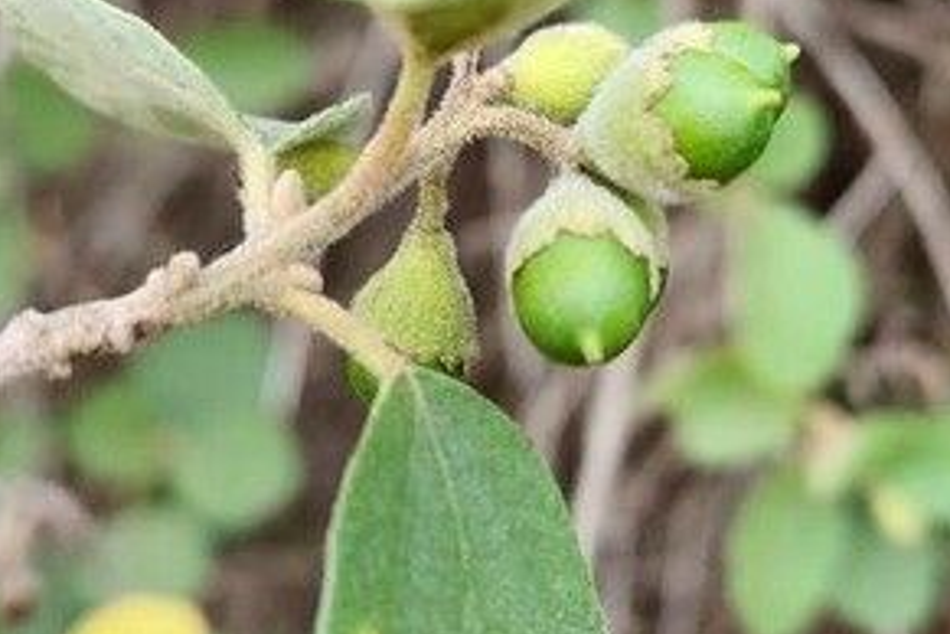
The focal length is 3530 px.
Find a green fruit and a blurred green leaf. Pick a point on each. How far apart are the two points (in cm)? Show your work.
Green fruit: pixel (687, 109), depth ≈ 19.7 cm
Blurred green leaf: pixel (112, 60), depth ≈ 19.9 cm
Offset across the image ≈ 3.2 cm
Depth offset = 19.9 - 19.7 = 0.2 cm
Distance = √(offset across the image² + depth offset²) = √(3.2² + 0.2²) = 3.2 cm
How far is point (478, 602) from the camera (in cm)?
19.3
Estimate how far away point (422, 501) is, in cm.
19.3
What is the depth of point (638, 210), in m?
0.207
